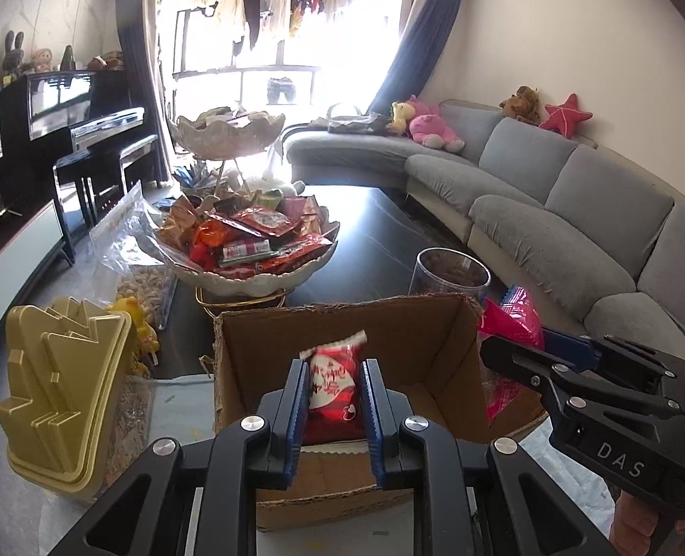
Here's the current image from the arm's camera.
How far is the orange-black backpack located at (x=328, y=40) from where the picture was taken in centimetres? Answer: Not in this picture.
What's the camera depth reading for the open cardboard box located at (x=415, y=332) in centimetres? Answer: 28.2cm.
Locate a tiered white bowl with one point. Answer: (x=251, y=281)
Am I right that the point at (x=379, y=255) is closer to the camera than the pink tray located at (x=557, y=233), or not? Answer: Pink tray not found.
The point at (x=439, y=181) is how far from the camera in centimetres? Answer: 143.1cm.
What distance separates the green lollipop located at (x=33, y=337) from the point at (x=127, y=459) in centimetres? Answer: Green lollipop not visible.
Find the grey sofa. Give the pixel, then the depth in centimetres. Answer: (x=554, y=207), 126.8cm
